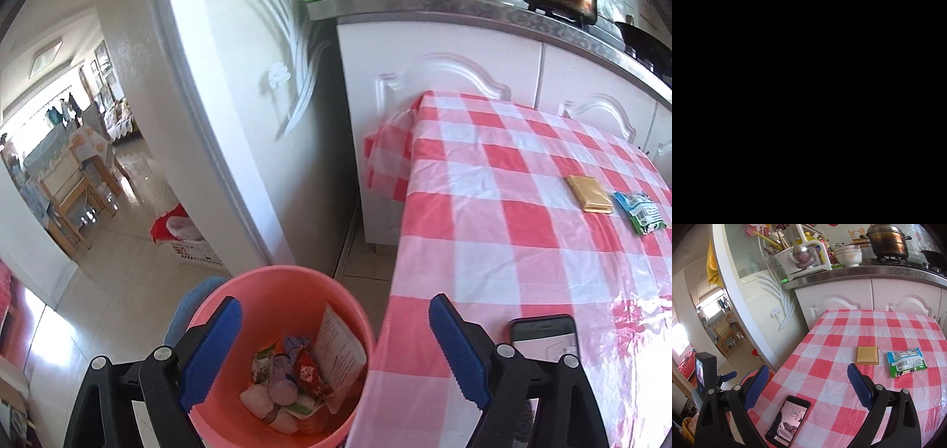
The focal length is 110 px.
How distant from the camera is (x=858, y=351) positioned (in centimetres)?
25.9

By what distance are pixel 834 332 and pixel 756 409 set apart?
0.36 meters

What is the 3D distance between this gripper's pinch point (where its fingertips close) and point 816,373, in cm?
15.0

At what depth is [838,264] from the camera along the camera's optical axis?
367 mm

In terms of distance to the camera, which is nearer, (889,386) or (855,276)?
(889,386)

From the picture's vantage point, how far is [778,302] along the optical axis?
58.3 centimetres

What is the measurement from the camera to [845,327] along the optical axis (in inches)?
14.70

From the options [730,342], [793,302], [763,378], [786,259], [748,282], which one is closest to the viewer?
[763,378]

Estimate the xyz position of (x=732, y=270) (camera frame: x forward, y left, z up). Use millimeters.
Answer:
(315, 342, 299)

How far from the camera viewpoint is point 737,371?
52.08 inches

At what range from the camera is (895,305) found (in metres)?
0.34

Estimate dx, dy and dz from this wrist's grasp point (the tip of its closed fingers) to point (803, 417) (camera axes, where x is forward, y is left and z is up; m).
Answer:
(0.044, 0.010, -0.131)

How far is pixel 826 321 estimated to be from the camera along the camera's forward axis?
452 mm

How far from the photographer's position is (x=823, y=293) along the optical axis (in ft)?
1.60

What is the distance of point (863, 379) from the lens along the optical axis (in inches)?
3.07

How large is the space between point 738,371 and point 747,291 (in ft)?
4.74

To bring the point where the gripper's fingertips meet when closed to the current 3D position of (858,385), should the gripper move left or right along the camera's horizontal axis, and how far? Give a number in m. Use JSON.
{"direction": "right", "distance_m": 0.045}

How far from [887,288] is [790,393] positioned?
0.52m

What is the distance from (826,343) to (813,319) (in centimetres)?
30.6

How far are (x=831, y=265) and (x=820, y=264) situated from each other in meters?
0.05

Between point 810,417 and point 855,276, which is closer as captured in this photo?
point 810,417

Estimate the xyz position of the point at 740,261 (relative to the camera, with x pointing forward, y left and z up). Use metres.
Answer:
(0.338, 0.332, 0.367)

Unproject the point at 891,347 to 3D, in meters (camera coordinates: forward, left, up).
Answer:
(0.230, -0.238, -0.031)

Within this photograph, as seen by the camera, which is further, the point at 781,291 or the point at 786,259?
the point at 781,291

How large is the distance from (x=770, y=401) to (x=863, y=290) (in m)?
0.53

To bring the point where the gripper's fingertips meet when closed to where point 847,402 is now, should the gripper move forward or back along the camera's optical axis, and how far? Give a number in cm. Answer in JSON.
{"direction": "forward", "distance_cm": 4.7}

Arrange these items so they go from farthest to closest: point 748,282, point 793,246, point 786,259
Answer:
point 748,282 → point 786,259 → point 793,246
